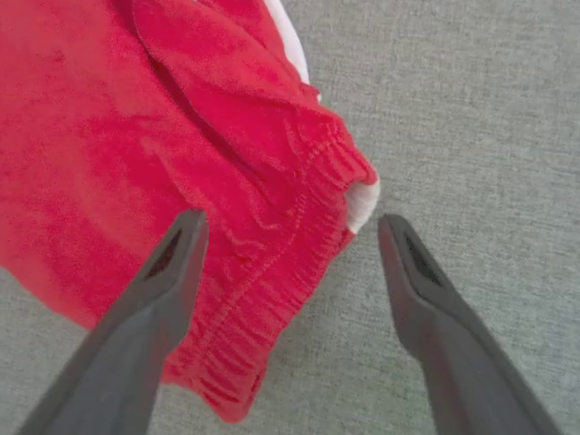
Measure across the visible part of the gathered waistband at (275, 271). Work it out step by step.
Real span ≈ 8.3 cm
Opposite edges: (201, 395), (352, 144)
Span in the image = √((352 − 201)² + (395 − 144)²) = 293 px
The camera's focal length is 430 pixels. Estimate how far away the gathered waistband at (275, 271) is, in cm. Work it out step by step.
Distance = focal length × real span / span in the image = 430 × 8.3 / 293 = 12.2 cm
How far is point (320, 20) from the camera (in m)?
0.161
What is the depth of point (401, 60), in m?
0.151
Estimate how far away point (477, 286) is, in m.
0.133
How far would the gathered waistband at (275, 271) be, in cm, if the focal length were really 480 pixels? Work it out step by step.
Distance = focal length × real span / span in the image = 480 × 8.3 / 293 = 13.6 cm
